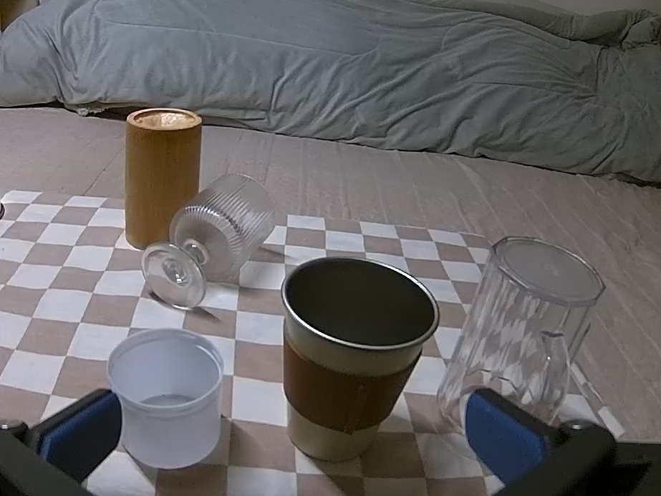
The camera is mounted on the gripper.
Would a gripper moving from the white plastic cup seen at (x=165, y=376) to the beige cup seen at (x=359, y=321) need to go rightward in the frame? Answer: yes
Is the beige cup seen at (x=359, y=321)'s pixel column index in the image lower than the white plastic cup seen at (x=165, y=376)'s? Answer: no
